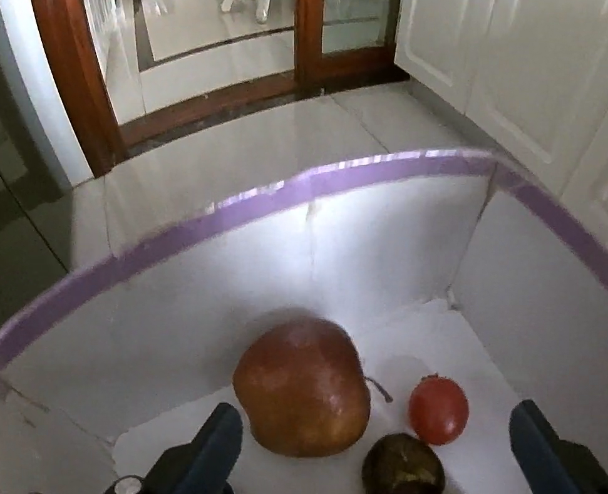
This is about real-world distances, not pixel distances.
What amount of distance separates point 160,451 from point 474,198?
0.218 meters

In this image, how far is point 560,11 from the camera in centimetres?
58.4

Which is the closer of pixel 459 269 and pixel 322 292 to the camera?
pixel 322 292

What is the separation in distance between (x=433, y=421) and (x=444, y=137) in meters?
1.118

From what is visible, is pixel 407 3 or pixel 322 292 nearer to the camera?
pixel 322 292

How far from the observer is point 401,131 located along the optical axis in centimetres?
115.2

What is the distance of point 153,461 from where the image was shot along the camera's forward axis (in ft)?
0.611

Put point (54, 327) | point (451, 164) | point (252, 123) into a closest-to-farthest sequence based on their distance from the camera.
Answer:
1. point (54, 327)
2. point (451, 164)
3. point (252, 123)

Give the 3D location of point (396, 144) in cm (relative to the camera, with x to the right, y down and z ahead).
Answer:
(26.6, -31.4, 111.1)

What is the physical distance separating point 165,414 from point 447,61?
3.767 ft

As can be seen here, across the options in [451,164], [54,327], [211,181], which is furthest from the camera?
[211,181]

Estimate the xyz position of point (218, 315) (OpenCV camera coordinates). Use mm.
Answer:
(-41, 31, 176)

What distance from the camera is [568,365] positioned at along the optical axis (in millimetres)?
148

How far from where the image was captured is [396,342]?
0.728 ft

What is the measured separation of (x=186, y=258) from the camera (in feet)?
0.484

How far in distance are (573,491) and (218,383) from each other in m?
0.190

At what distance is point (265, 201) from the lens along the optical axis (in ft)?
0.485

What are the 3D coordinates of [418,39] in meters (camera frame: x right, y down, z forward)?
(0.331, -0.689, 1.088)

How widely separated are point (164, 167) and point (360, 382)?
110.2 centimetres

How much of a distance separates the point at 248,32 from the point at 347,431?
6.714 ft

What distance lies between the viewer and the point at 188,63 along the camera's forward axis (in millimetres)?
1618

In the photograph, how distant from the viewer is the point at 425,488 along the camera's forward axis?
148 mm

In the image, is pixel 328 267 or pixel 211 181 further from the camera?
pixel 211 181
